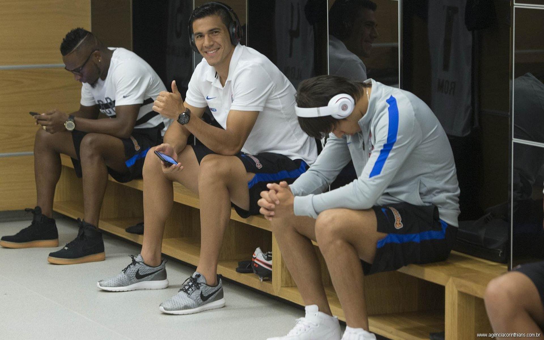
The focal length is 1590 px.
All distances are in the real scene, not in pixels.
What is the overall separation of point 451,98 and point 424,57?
233 mm

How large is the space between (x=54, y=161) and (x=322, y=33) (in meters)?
2.32

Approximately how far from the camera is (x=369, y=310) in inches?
201

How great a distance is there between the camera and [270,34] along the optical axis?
6.69 m

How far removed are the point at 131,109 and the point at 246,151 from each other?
135 cm

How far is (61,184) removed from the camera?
926cm

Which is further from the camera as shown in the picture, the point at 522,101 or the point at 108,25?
the point at 108,25

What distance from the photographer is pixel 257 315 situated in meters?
5.61

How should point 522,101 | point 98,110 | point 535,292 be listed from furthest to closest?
1. point 98,110
2. point 522,101
3. point 535,292

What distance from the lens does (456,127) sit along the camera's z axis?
4.94 meters

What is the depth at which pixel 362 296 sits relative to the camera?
440 centimetres

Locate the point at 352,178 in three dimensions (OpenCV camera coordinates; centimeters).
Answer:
(29, 3, 582)

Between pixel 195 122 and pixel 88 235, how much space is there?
172cm

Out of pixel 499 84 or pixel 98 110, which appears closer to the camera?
pixel 499 84

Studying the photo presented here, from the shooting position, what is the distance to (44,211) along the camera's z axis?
312 inches

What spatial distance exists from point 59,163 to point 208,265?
2.58 meters

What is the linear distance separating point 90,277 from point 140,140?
3.67 feet

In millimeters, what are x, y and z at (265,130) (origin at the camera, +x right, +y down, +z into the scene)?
(-27, -150, 6082)

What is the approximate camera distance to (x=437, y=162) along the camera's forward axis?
4559mm

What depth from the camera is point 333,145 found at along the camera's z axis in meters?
5.04

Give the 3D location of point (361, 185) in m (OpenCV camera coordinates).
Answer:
(0.25, 0.04, 4.37)

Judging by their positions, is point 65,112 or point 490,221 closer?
point 490,221

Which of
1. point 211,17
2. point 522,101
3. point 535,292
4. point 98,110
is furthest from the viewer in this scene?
point 98,110
